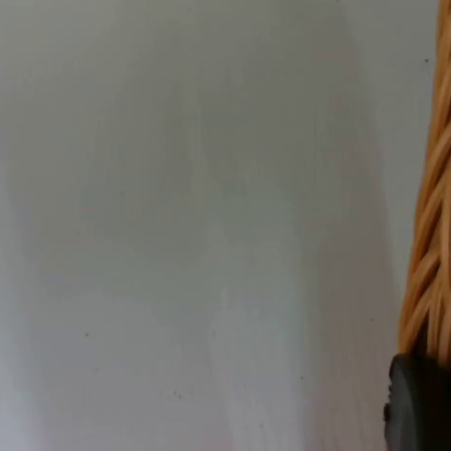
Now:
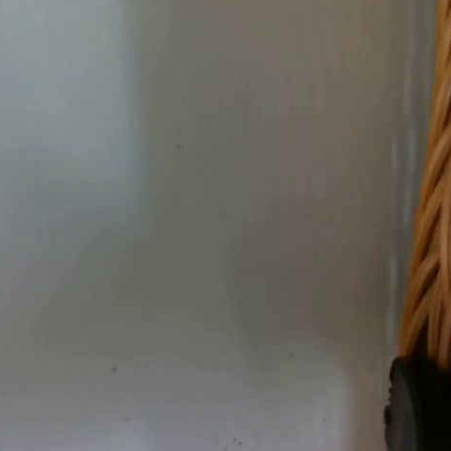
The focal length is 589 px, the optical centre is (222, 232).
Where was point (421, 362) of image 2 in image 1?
on the gripper
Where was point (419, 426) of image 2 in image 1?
on the gripper
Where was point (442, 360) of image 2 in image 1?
on the gripper
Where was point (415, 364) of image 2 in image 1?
on the gripper
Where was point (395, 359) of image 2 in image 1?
on the gripper
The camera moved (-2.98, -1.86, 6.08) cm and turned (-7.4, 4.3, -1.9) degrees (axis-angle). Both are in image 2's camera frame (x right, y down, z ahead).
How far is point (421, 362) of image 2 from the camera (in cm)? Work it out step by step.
Same point in image 1: it moves with the camera, so can't triangulate
Estimated depth ≈ 11.4 cm
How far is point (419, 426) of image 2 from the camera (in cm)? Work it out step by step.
Same point in image 1: it moves with the camera, so can't triangulate
Estimated depth ≈ 9.2 cm
